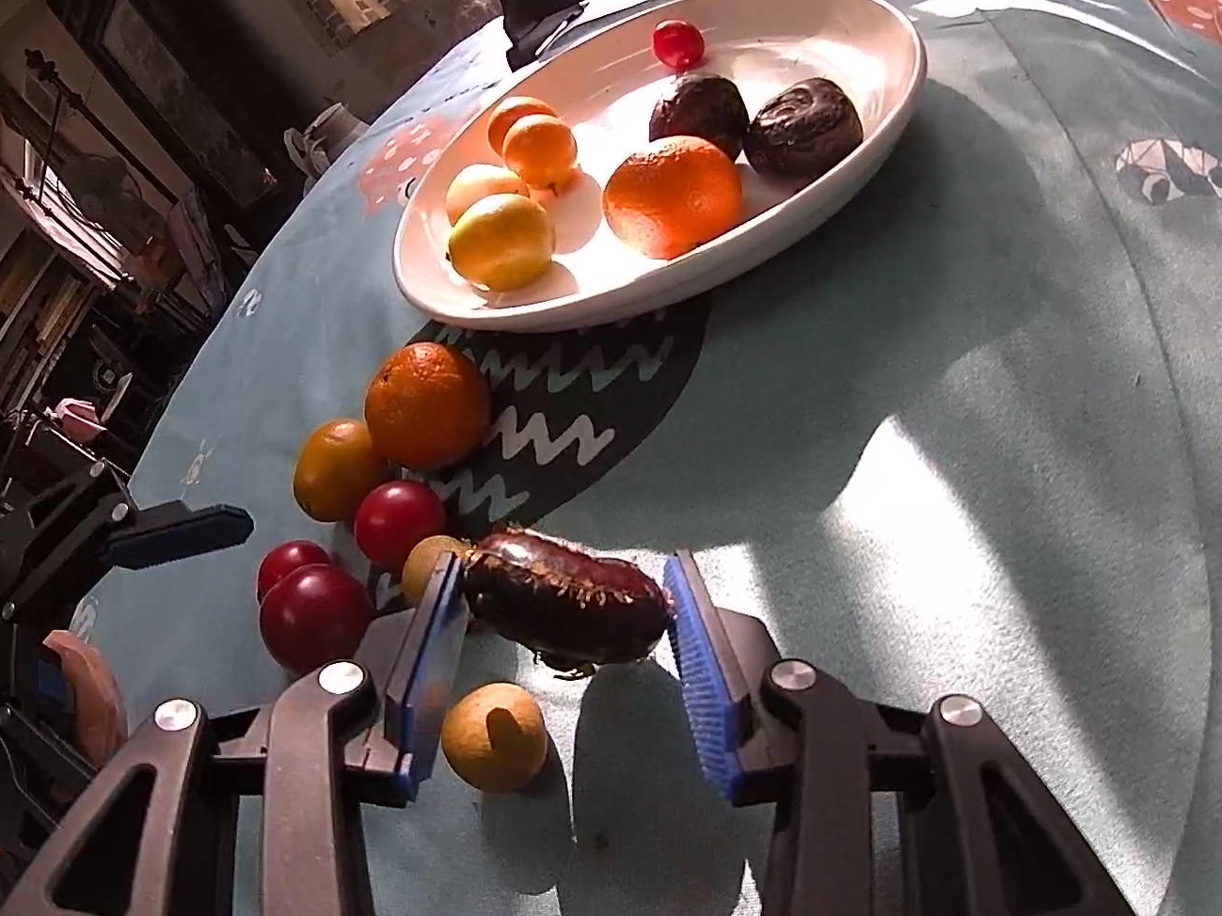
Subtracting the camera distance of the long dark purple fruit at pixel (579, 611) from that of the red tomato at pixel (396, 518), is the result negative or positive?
Positive.

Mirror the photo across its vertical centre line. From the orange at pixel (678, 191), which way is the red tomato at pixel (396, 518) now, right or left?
Right.

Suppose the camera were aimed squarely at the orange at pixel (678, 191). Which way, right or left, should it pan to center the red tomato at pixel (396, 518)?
Left.

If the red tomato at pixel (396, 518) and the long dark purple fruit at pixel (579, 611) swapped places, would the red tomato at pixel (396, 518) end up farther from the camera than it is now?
No.

